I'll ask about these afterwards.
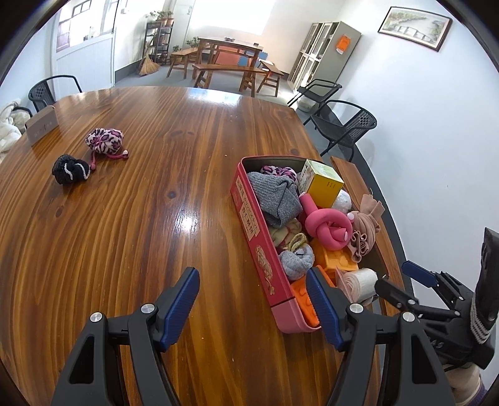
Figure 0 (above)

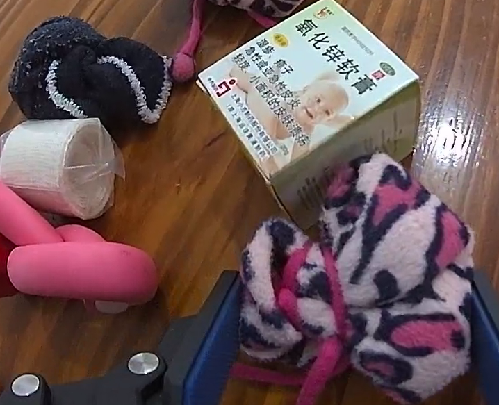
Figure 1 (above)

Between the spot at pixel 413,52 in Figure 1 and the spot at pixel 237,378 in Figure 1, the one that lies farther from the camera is the spot at pixel 413,52 in Figure 1.
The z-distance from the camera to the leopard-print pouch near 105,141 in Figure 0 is 24.8 centimeters.
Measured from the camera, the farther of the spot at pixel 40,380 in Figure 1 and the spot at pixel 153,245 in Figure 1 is the spot at pixel 153,245 in Figure 1.
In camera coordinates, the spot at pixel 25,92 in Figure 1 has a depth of 16.1 centimeters.
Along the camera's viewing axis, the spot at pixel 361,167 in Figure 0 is 176.7 centimeters out.
